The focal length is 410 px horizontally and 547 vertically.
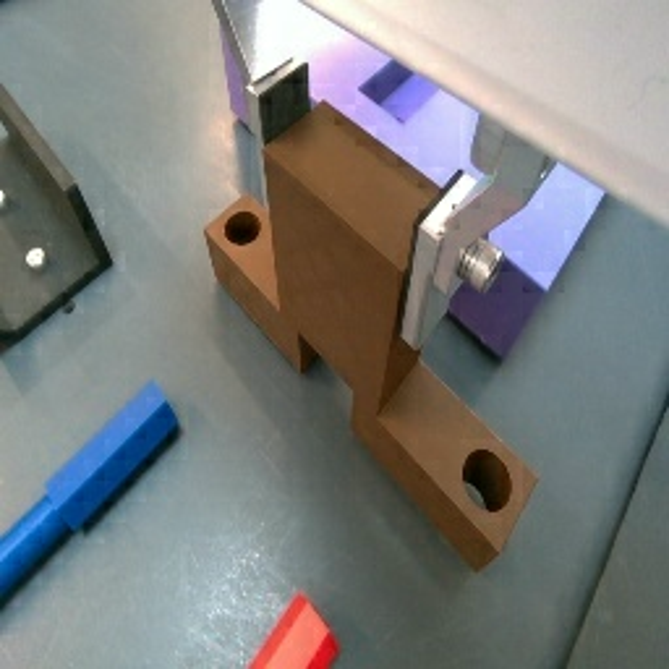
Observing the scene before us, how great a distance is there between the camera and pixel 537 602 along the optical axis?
178 mm

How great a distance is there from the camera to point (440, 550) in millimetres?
185

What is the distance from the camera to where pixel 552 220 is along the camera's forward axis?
0.645 feet

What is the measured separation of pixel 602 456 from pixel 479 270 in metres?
0.153

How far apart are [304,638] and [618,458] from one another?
17.0 cm

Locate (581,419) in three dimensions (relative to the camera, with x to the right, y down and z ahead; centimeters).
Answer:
(13.5, 3.4, 21.4)

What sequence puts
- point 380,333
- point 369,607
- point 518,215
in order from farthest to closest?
point 518,215
point 369,607
point 380,333

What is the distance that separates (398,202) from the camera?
0.418ft

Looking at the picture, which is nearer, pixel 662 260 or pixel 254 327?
pixel 254 327

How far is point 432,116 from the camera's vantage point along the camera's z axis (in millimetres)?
225

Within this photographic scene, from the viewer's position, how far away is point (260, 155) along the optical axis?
0.478 feet

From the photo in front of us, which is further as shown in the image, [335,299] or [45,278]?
[45,278]

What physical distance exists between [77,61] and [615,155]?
387 mm

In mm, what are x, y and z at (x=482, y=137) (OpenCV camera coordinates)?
(36, -34, 94)

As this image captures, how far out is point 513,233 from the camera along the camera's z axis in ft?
0.630

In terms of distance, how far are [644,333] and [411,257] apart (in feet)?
0.666

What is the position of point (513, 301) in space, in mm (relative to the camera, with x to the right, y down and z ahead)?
(90, -12, 196)

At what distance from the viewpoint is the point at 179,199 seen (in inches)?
10.51

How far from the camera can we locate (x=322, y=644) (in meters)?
0.151

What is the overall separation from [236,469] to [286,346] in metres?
0.052

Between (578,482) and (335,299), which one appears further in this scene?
(578,482)

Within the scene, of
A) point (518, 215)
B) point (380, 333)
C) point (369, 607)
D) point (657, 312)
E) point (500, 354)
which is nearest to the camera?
point (380, 333)

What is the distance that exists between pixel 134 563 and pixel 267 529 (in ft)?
0.193
